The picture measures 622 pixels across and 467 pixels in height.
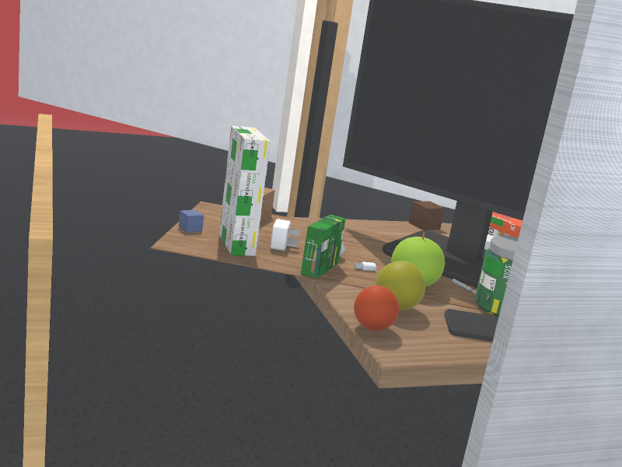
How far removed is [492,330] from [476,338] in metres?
0.029

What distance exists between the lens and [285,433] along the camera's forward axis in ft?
6.776

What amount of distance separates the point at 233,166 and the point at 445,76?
0.371 metres

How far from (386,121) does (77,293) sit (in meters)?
1.843

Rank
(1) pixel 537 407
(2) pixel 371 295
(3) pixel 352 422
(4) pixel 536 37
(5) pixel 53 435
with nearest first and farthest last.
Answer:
(1) pixel 537 407, (2) pixel 371 295, (4) pixel 536 37, (5) pixel 53 435, (3) pixel 352 422

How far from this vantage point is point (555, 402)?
0.632 meters

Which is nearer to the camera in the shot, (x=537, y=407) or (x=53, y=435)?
(x=537, y=407)

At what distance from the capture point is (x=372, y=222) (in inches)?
53.67

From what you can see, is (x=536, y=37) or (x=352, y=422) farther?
(x=352, y=422)

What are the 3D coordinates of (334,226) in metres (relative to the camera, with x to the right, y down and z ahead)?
(0.035, -0.010, 1.063)

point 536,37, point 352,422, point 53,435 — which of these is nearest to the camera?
point 536,37

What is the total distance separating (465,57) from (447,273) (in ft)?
1.114

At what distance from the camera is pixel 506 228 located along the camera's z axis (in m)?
1.363

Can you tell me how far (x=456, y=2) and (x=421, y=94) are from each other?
0.152 m

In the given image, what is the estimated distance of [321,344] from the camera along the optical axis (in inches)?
103.33

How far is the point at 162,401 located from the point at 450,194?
127.1 cm

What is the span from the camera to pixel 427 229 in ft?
4.495

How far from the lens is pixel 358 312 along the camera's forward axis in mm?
900

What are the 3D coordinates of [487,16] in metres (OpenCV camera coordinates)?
(0.269, -0.330, 1.110)

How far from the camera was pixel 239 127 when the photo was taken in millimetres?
1112

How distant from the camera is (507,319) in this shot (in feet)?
1.947

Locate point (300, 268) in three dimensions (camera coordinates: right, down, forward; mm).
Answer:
(-16, 52, 1080)
